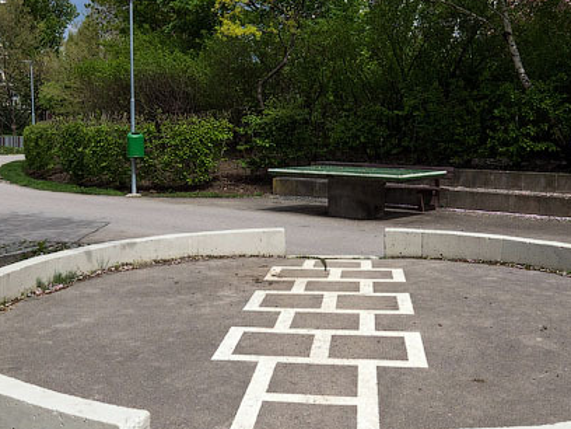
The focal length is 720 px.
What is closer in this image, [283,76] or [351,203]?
[351,203]

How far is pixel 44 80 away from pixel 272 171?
37.7 m

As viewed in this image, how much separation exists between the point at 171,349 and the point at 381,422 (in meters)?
1.74

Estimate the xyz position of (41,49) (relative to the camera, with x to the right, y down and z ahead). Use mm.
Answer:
(-18093, -12205, 52544)

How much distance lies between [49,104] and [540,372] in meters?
37.8

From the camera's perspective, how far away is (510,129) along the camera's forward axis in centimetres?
1505

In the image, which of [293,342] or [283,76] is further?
[283,76]

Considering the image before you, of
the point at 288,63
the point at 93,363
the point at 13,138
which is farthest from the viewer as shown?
the point at 13,138

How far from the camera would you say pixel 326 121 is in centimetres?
1840

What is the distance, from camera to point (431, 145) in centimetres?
1657

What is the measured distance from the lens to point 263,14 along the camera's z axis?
22.6 meters

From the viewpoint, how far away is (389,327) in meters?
5.48

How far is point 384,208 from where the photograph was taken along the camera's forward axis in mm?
13622

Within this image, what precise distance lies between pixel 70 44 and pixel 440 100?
29133 mm

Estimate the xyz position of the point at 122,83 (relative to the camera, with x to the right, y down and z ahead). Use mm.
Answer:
(-5772, -4641, 25157)

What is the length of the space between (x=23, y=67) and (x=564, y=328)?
51341mm

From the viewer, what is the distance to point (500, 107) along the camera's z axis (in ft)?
49.9

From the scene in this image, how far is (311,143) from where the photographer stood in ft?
60.5

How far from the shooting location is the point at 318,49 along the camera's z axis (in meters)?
19.4

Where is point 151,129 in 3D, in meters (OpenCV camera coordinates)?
(-3.39, -2.16, 18.04)

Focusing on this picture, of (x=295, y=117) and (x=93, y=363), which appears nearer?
(x=93, y=363)

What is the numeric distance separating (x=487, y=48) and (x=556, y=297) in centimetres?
1110

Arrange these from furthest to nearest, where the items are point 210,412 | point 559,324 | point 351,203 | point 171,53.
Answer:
point 171,53
point 351,203
point 559,324
point 210,412
